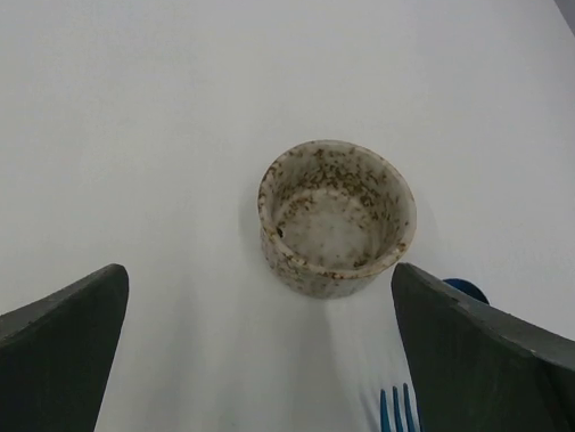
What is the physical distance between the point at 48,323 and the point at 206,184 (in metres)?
0.15

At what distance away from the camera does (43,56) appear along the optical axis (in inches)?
10.84

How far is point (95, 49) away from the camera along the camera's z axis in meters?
0.28

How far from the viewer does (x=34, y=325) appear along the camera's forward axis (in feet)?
0.30

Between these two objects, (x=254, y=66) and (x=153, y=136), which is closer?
(x=153, y=136)

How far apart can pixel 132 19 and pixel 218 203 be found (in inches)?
6.21

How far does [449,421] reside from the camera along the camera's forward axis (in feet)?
0.36

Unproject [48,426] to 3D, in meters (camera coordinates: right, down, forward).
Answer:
(-0.052, 0.046, 0.094)

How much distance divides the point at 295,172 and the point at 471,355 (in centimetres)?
14.6

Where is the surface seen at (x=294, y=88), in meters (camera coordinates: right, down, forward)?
(0.004, -0.081, 0.285)

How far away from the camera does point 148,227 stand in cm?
22.7

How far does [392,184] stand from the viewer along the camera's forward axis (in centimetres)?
22.3

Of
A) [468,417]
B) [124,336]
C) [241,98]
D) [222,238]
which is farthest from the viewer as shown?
[241,98]

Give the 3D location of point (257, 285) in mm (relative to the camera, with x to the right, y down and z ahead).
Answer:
(-15, 34, 219)

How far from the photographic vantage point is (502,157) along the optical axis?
0.906ft

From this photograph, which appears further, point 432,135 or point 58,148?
point 432,135

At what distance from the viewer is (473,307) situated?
0.11 metres

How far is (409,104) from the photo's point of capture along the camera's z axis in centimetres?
28.9

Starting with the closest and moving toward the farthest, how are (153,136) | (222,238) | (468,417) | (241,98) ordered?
(468,417)
(222,238)
(153,136)
(241,98)

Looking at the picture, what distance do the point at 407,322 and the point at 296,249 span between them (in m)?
0.09

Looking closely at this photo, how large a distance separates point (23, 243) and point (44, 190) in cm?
3.1

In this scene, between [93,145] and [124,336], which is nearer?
[124,336]

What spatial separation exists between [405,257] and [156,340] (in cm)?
13.1
